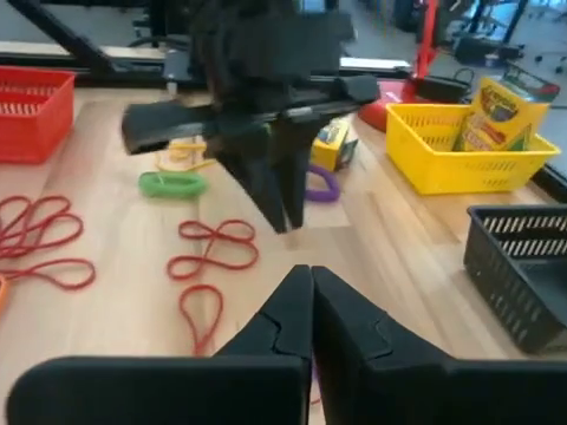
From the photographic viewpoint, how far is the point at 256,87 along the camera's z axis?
0.238 meters

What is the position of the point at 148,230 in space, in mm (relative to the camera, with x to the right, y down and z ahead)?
(-112, 15, 315)

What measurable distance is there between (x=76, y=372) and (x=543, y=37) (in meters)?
5.275

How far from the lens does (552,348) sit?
0.254 metres

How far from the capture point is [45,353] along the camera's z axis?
224mm

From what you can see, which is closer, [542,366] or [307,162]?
[542,366]

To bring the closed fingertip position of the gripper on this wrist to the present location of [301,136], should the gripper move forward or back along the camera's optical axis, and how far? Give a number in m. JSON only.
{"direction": "forward", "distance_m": 0.159}

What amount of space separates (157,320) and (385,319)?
0.212m

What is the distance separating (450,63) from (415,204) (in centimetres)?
395.6

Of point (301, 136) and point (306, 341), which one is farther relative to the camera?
point (301, 136)

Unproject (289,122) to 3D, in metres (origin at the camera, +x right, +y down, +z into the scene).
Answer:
(0.004, -0.062, 0.265)

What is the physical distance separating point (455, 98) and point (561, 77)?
4.229 metres

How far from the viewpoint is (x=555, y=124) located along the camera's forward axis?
9.362 ft

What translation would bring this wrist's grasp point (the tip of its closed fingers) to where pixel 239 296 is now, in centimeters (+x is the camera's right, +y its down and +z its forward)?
(-4.1, 4.1, 16.5)

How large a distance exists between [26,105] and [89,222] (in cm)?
20.9

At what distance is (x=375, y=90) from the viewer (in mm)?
292

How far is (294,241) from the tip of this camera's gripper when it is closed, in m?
0.218

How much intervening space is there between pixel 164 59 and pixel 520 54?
4.452 m

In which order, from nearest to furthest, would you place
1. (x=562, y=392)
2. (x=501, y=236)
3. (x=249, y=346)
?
1. (x=562, y=392)
2. (x=249, y=346)
3. (x=501, y=236)

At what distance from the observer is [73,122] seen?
0.443 metres

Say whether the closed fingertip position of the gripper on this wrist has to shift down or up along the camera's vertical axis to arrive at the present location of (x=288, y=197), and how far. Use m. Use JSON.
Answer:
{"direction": "up", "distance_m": 0.030}

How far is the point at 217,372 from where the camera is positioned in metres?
0.034

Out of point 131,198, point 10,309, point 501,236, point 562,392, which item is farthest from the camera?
point 131,198

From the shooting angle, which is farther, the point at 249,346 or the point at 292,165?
the point at 292,165

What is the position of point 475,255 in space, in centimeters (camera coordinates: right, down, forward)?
(15.0, 3.4, 29.9)

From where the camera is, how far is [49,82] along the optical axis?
0.413 m

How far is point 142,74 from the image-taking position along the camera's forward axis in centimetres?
52.9
